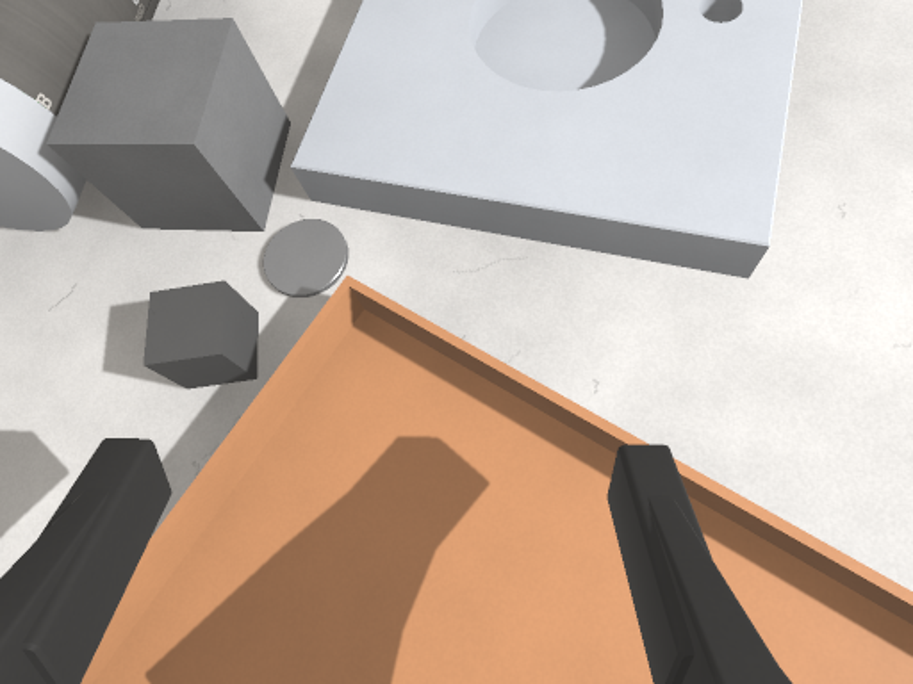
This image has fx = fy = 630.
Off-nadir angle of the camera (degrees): 23
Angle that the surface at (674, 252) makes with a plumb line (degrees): 0
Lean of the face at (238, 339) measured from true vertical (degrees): 0
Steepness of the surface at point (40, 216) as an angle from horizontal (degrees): 90
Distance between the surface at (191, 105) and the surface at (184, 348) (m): 0.054
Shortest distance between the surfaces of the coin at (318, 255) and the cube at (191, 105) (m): 0.005
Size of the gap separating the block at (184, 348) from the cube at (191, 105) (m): 0.024
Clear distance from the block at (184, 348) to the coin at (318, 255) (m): 0.007
